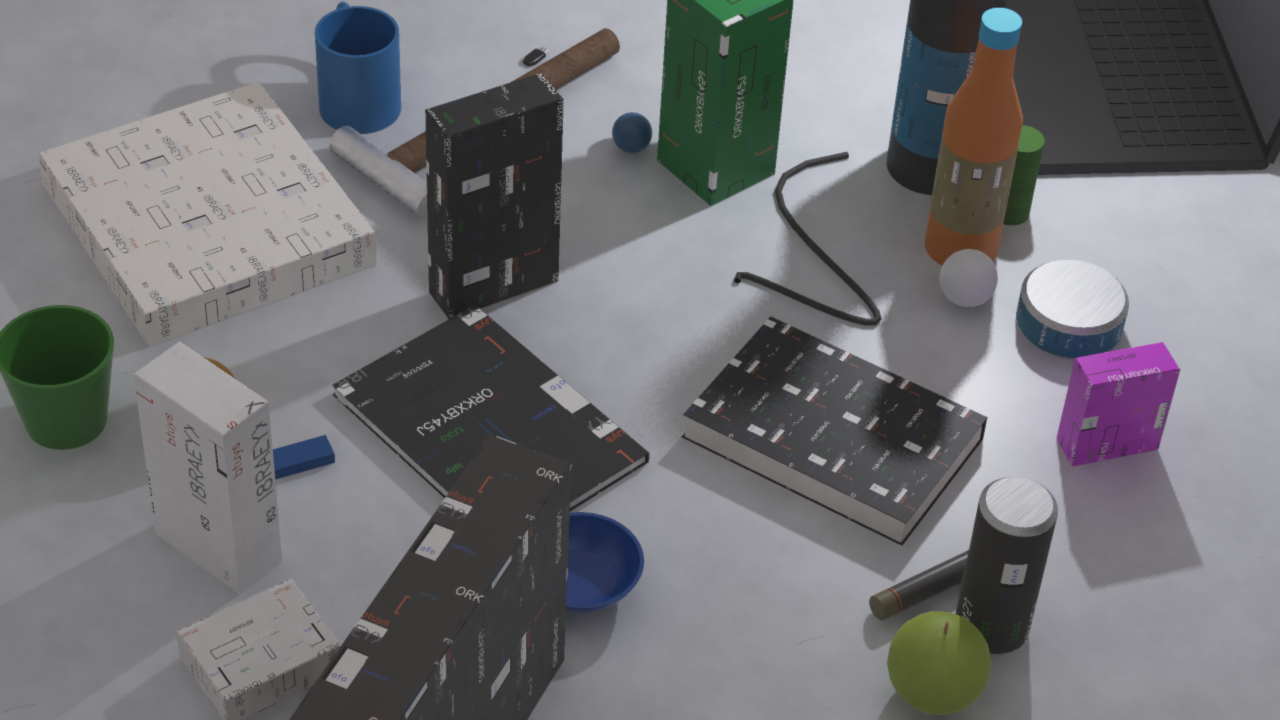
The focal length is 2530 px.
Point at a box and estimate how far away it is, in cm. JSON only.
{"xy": [494, 193], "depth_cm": 191.2}
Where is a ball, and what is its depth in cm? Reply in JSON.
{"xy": [968, 278], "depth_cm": 198.4}
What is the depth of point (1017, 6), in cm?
228.2
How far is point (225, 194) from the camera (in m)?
2.019
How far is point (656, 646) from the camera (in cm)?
175.9
